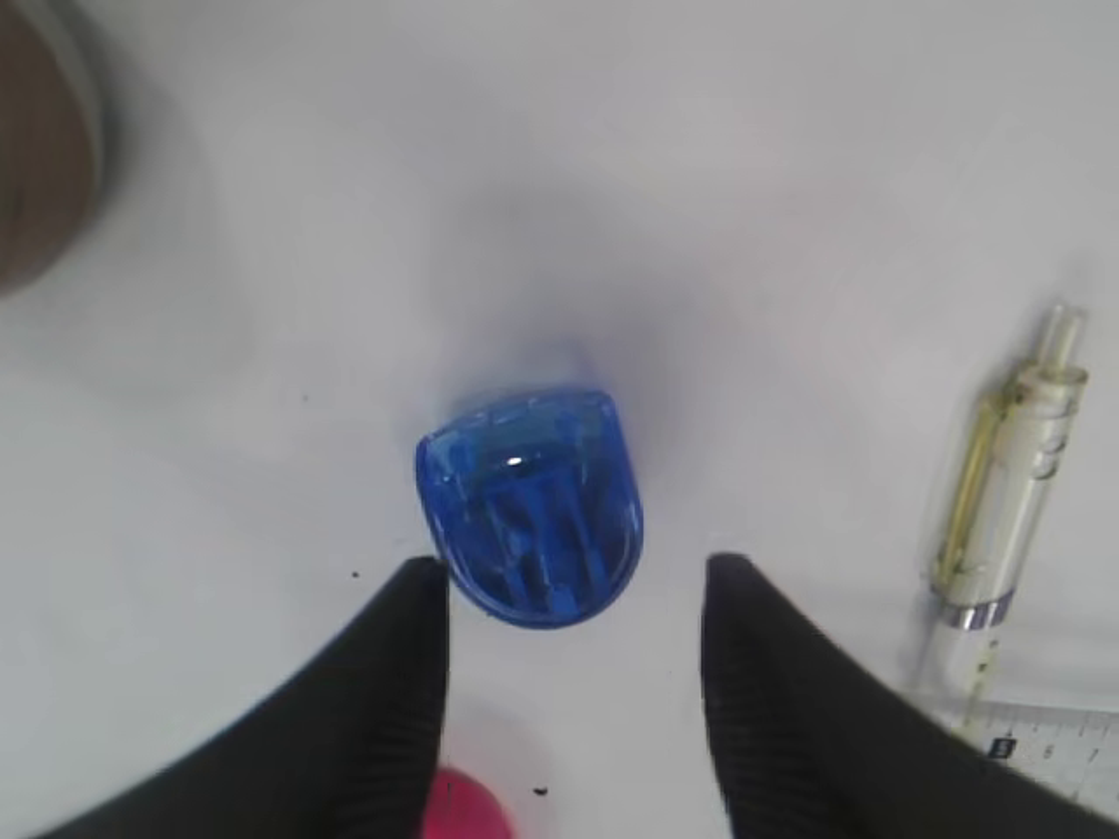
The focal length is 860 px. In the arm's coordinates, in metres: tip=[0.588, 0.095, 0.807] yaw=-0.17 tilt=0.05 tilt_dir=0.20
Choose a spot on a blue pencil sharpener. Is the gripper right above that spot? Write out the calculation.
Blue pencil sharpener: at (528, 504)
Where the gripper would land: (567, 521)
Offset right in the picture ≈ -0.007 m
Offset up in the picture ≈ 0.003 m
Picture right, in the arm's axes = (cos(yaw), sin(yaw)) = (cos(-0.17), sin(-0.17)) = (0.986, -0.169)
Picture up, in the arm's axes = (-sin(yaw), cos(yaw)) = (0.169, 0.986)
Move = offset right × picture right + offset up × picture up = -0.007 × (0.986, -0.169) + 0.003 × (0.169, 0.986) = (-0.006, 0.004) m
New position = tip + move = (0.588, 0.095) + (-0.006, 0.004) = (0.582, 0.099) m
Distance to move = √((-0.006)² + 0.004²) = 0.007 m
Lined up (within 0.02 m)? 0.007 < 0.02, so yes
